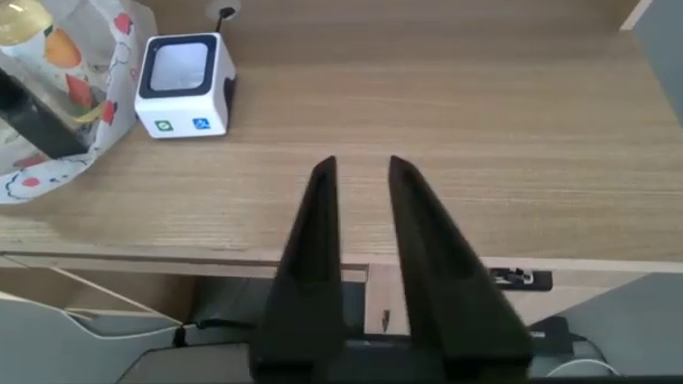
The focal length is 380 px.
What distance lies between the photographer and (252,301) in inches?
40.30

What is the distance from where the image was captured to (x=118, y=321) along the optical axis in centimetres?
102.3

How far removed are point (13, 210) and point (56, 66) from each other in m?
0.168

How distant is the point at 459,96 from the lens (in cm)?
46.8

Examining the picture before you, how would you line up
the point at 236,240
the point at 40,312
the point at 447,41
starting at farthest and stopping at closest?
the point at 40,312 > the point at 447,41 > the point at 236,240

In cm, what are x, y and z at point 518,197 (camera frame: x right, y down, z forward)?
(19.0, 0.5, 40.8)

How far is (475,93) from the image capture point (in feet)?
1.548

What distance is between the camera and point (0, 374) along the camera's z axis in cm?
96.8

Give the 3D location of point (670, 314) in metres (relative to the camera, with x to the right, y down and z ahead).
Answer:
(0.884, 0.331, 1.032)

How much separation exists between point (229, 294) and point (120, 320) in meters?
0.314

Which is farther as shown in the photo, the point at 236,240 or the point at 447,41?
the point at 447,41

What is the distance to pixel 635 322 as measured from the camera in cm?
102.1

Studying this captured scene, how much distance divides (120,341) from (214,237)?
86.1cm

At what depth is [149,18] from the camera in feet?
1.720

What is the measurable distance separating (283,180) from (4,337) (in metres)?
1.143

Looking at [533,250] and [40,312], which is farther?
[40,312]

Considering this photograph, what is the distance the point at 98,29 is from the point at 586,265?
61.8 cm

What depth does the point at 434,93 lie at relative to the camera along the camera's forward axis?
1.538ft

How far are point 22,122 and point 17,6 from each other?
117mm

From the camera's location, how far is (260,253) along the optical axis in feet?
1.238

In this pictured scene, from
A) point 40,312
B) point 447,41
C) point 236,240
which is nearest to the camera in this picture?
point 236,240

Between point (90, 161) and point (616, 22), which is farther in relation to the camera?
point (616, 22)

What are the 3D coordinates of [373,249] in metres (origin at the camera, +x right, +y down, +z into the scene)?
(0.031, 0.057, 0.376)
